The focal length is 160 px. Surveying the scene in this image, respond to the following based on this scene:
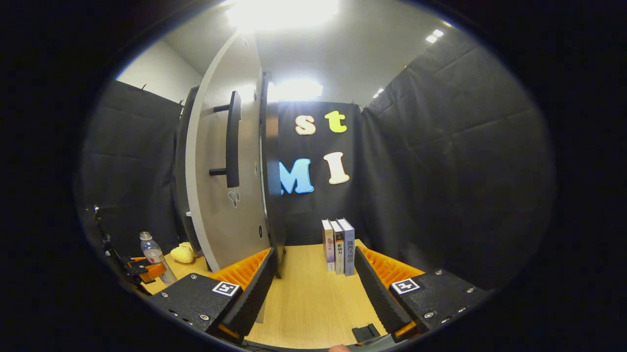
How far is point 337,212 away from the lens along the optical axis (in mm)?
1155

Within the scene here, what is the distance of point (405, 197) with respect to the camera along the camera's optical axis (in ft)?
2.737

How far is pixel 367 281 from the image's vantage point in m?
0.100

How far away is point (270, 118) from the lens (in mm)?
548

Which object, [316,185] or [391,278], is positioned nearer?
[391,278]

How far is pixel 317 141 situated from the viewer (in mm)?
1262

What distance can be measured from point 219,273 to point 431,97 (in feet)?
3.184

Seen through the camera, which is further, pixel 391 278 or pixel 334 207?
pixel 334 207

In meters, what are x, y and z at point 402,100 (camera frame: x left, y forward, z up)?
(-0.564, 0.755, 0.571)

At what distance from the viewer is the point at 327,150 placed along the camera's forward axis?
1.256m

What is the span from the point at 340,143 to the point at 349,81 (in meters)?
2.012

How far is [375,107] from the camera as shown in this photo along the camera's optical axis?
1.115 meters

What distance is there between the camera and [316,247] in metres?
0.761

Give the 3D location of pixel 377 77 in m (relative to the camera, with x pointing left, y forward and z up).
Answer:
(-1.155, 2.084, 2.089)

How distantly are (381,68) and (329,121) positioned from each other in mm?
1899

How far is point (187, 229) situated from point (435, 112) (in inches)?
49.31

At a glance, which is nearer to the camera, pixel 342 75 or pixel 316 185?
pixel 316 185
